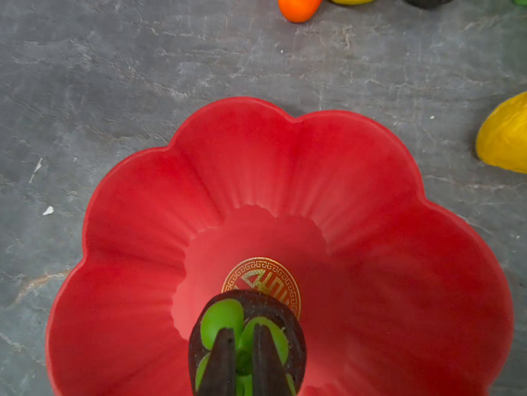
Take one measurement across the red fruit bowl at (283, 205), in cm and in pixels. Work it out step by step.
True span ≈ 23.7 cm
Opposite edges: (83, 259), (495, 259)
Span in the image = 495 − 83 = 412 px
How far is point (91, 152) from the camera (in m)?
0.238
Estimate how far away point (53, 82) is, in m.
0.265
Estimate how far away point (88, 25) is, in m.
0.275
